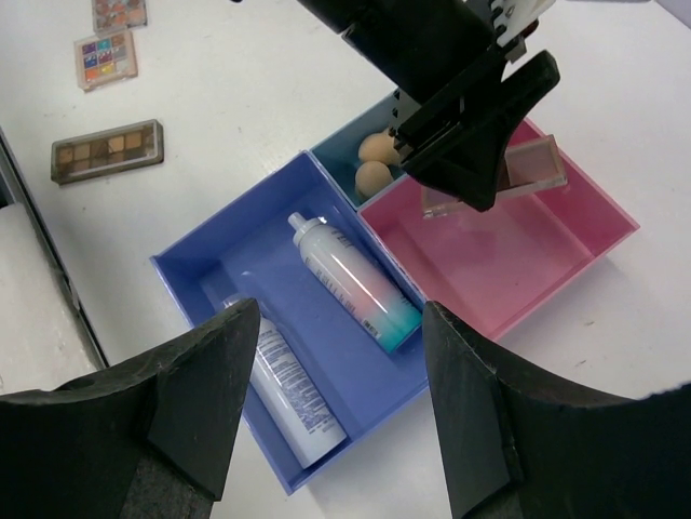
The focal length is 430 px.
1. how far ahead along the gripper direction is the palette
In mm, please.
about 167 mm
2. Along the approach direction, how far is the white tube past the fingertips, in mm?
about 55 mm
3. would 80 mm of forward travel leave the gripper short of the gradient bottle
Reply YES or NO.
YES
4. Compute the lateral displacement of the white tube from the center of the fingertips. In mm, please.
left 45 mm
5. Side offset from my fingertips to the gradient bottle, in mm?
right 2 mm
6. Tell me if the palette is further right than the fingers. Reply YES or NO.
YES
